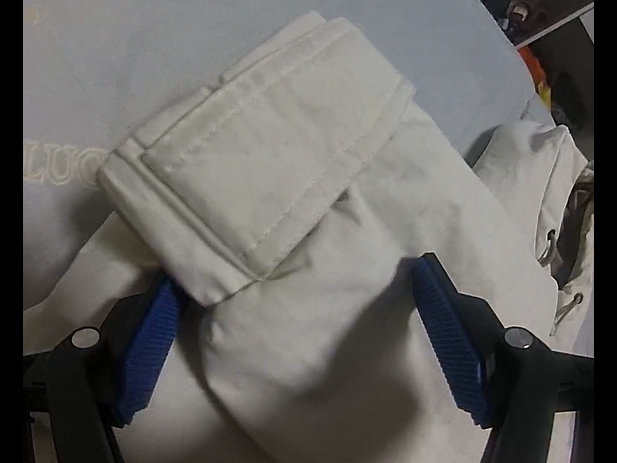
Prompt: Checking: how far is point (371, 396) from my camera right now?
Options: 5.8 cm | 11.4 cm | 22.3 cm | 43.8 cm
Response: 11.4 cm

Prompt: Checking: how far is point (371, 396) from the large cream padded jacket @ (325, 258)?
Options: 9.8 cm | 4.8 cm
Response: 4.8 cm

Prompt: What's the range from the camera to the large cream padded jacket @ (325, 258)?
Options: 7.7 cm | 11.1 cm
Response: 11.1 cm

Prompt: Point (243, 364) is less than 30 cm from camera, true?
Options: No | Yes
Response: Yes

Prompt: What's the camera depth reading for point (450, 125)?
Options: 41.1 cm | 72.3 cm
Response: 41.1 cm

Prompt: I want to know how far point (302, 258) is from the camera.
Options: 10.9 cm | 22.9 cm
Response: 10.9 cm

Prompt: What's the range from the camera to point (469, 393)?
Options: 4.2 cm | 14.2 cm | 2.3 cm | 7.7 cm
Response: 7.7 cm

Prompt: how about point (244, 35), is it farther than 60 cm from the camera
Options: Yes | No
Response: No

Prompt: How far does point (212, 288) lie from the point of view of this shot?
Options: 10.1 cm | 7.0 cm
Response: 10.1 cm

